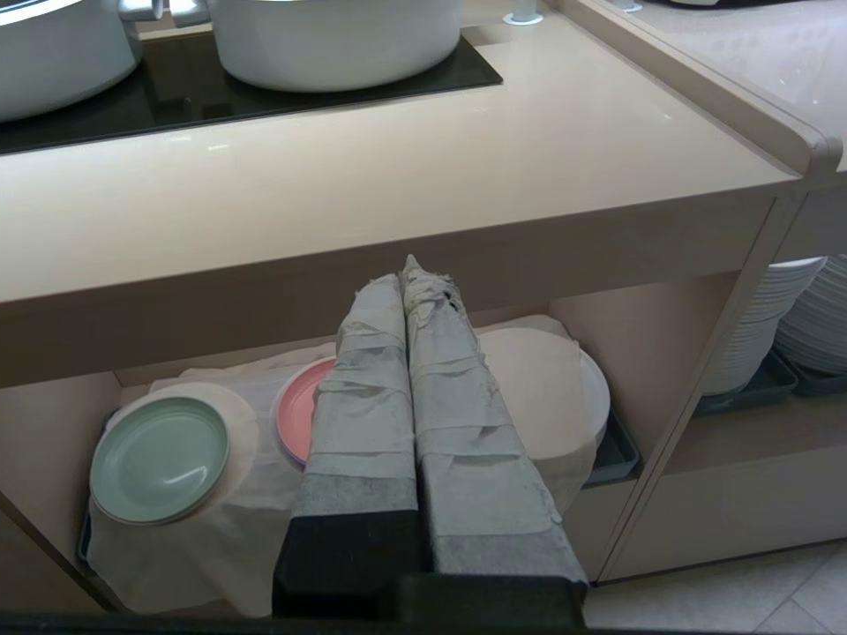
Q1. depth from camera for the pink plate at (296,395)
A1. ~33.2in

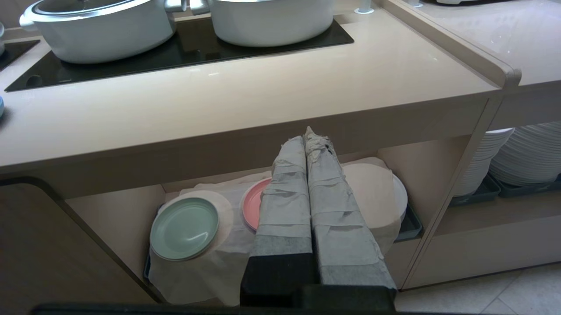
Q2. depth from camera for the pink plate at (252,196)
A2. ~33.3in

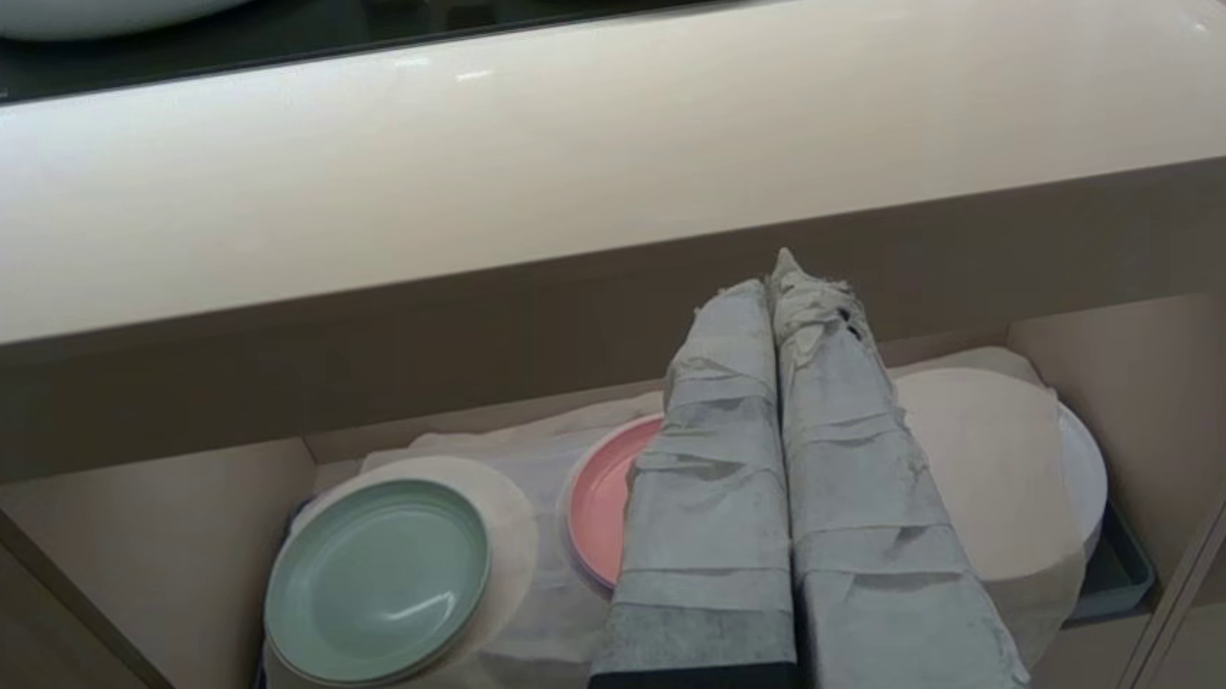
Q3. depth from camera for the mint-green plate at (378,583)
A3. ~31.0in

